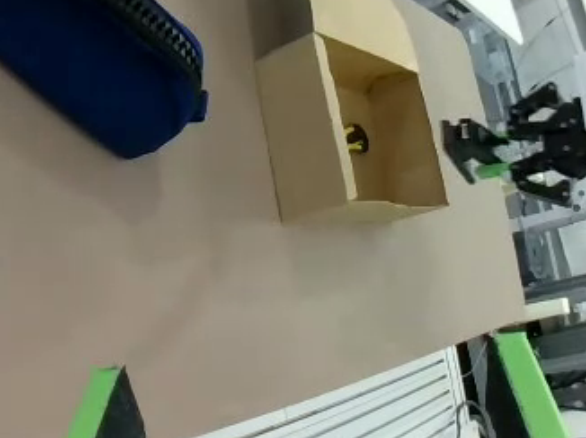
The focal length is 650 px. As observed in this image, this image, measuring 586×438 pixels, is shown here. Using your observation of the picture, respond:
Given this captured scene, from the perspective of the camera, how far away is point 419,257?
90.5cm

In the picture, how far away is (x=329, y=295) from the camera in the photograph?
71.3 cm

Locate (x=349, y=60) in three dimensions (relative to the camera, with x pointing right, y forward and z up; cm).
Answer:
(6.7, 75.4, 18.8)

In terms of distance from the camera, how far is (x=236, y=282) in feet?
1.973

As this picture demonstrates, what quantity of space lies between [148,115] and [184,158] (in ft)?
0.332

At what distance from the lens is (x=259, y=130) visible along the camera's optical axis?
2.226ft

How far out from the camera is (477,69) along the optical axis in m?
3.896

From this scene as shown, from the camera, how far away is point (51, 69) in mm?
446

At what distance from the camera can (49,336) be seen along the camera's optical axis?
0.434 m

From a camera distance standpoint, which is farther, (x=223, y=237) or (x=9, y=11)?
(x=223, y=237)

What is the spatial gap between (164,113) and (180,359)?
0.200m

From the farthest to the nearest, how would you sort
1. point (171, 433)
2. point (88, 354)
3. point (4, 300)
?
1. point (171, 433)
2. point (88, 354)
3. point (4, 300)

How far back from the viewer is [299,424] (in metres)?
0.828

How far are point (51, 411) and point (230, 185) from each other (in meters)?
0.285

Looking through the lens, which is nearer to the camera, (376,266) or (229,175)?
(229,175)

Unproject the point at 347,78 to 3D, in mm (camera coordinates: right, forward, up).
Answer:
(70, 812, 178)

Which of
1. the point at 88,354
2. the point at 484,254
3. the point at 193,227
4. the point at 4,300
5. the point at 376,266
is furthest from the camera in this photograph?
the point at 484,254

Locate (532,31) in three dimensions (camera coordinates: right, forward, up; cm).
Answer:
(158.8, 398.8, 122.7)

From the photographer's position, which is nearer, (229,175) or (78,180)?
(78,180)

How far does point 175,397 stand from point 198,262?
121mm

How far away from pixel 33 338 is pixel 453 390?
3.059 ft

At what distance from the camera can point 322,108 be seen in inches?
25.36

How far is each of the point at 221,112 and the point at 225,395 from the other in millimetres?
272
